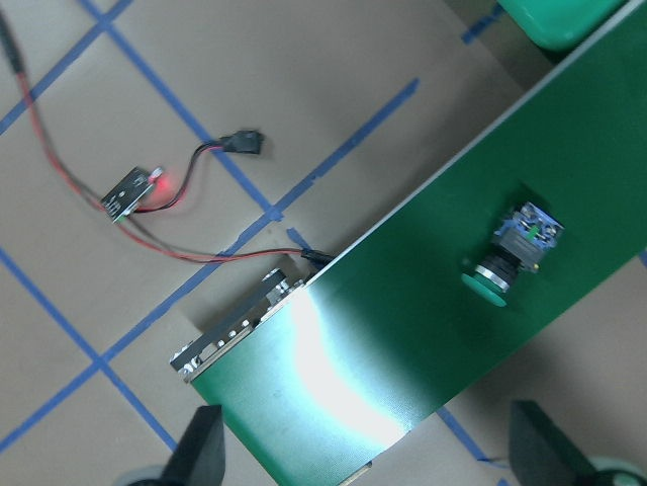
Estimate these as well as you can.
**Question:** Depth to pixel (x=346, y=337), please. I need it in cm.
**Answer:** 39.0 cm

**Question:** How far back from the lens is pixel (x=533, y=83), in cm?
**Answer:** 43.2 cm

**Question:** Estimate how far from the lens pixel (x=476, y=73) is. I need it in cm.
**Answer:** 43.4 cm

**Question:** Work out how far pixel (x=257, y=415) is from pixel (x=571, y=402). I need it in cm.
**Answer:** 30.4 cm

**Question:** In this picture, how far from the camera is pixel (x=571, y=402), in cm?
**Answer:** 45.6 cm

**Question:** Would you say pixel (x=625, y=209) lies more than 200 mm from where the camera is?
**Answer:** yes

